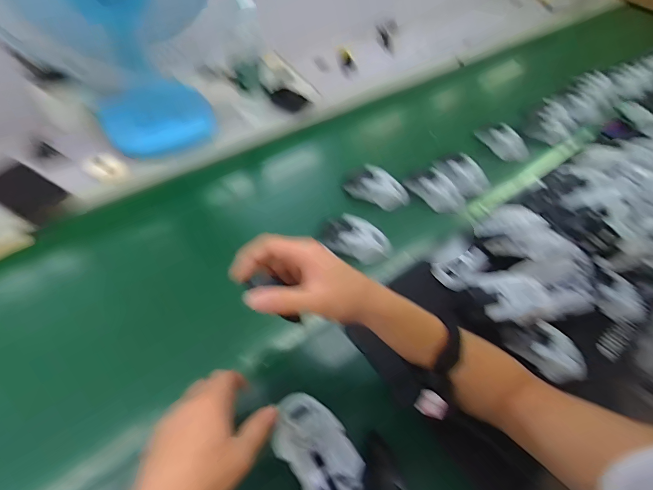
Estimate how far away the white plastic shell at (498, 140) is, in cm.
78.6
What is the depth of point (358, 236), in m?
0.558
